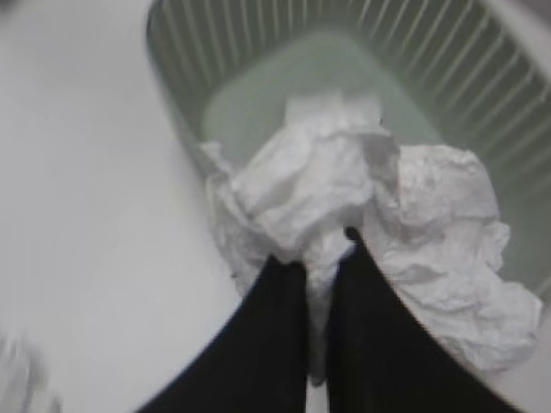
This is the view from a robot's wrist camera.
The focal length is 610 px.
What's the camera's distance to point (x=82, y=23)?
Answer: Point (x=82, y=23) sits about 0.385 m away.
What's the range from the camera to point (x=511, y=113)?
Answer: I'd say 0.331 m.
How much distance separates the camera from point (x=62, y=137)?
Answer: 0.362 m, roughly.
